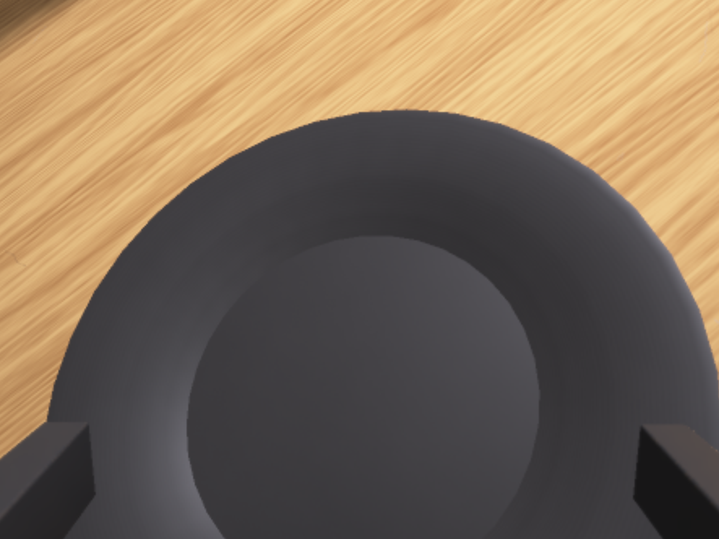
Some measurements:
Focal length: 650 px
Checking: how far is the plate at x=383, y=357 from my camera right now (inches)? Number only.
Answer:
7.0
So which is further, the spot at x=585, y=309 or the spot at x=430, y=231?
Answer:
spot at x=430, y=231
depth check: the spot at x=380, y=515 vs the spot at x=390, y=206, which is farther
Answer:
spot at x=390, y=206
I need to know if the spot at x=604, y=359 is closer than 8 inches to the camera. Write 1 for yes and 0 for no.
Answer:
1
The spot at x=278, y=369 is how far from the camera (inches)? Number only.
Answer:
7.3
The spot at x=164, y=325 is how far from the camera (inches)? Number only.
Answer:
7.7
